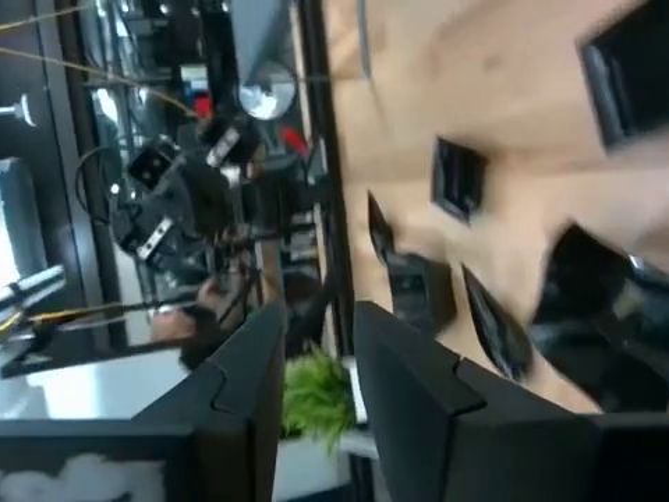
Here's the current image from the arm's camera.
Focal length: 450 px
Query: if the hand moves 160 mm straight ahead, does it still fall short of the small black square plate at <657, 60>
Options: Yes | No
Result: No
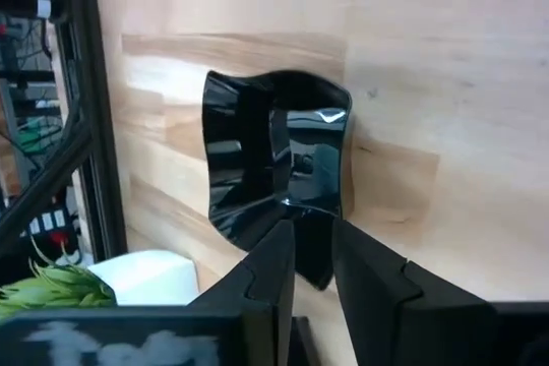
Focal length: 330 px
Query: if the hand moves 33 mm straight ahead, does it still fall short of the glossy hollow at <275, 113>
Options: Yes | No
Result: Yes
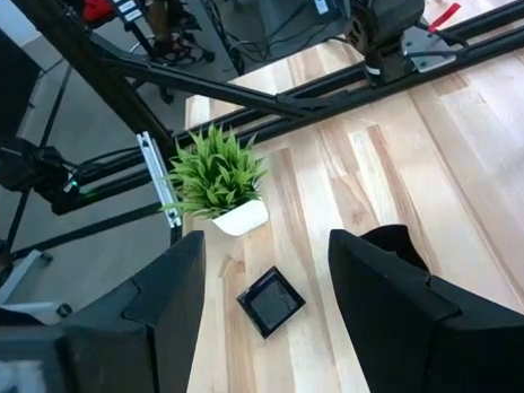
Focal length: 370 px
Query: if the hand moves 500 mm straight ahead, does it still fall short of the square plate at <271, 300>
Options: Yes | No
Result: No
